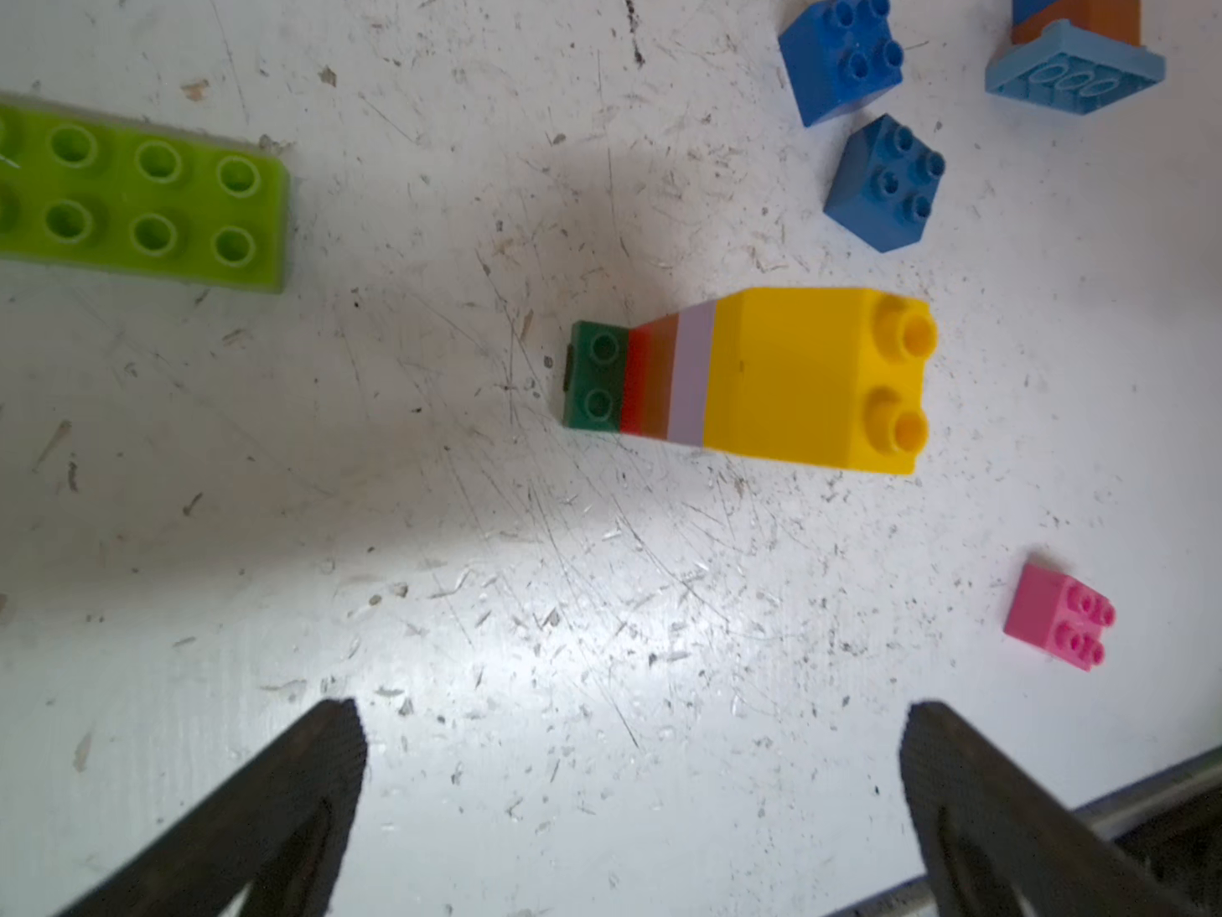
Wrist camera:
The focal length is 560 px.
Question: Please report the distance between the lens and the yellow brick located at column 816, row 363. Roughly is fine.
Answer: 0.11 m.

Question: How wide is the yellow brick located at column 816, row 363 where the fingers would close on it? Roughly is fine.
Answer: Somewhere near 0.04 m.

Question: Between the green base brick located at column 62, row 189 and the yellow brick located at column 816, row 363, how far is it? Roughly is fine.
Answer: 0.17 m

